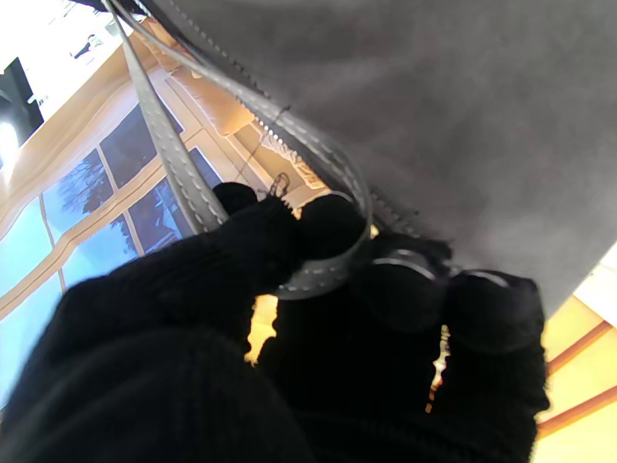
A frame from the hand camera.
**Question:** Estimate depth: pixel (30, 239).
**Answer:** 81.3cm

**Question:** Estimate depth: pixel (559, 318).
**Answer:** 48.0cm

**Question:** Estimate depth: pixel (561, 348).
**Answer:** 46.3cm

**Question:** Estimate depth: the grey strap located at (327, 265).
**Answer:** 10.5cm

**Question:** Estimate depth: pixel (94, 87).
**Answer:** 98.6cm

**Question:** Estimate depth: pixel (300, 190).
**Answer:** 63.5cm

